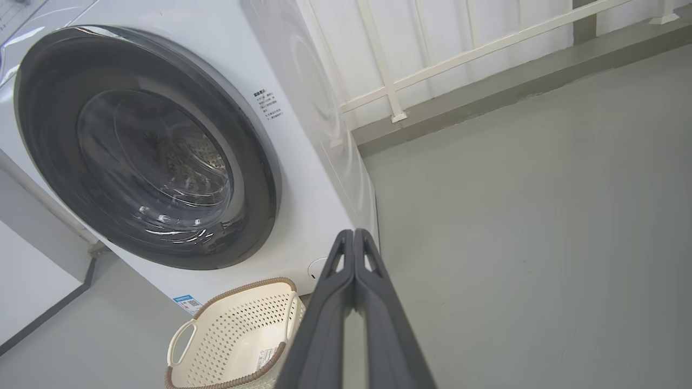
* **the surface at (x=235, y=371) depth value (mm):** 590
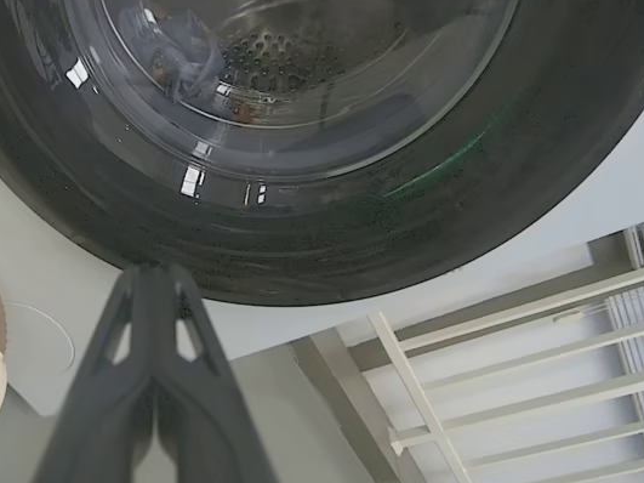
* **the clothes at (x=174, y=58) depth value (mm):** 405
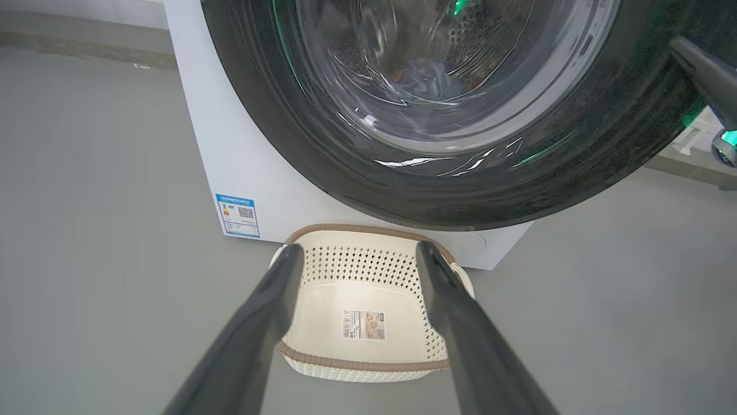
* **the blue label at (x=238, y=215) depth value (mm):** 503
